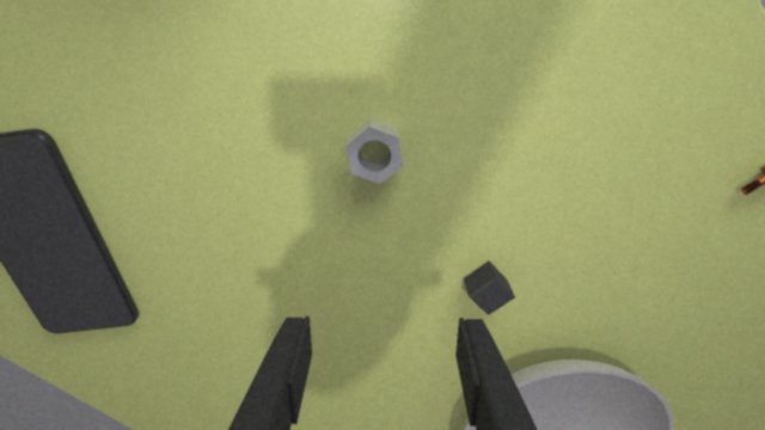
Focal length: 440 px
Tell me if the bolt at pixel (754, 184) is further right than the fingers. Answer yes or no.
yes
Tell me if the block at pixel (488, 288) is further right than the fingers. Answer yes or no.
yes
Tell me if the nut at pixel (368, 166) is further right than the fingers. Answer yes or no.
no
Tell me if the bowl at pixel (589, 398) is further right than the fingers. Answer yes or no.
yes
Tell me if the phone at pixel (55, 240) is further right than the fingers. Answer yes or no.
no
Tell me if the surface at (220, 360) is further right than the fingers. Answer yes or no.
no
